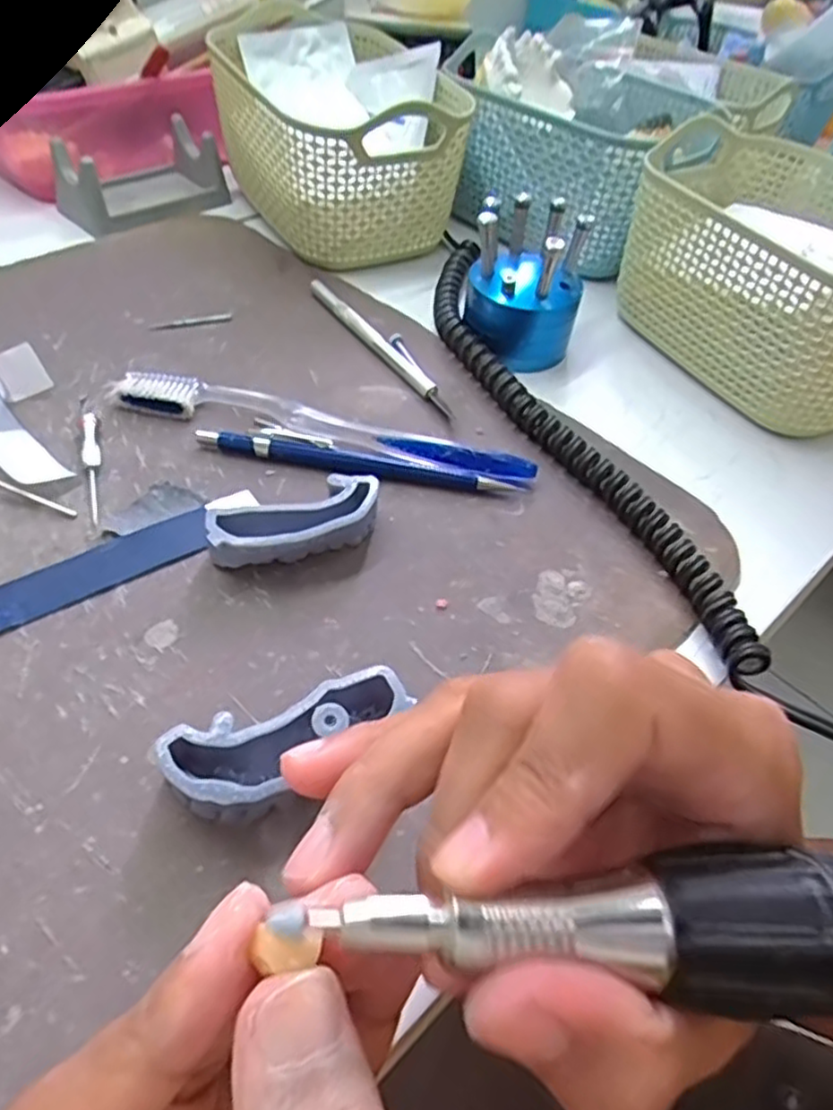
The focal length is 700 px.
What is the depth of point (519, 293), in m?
0.328
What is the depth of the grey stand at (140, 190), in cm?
44.6
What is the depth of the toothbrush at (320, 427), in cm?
30.9
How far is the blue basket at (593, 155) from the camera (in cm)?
45.1
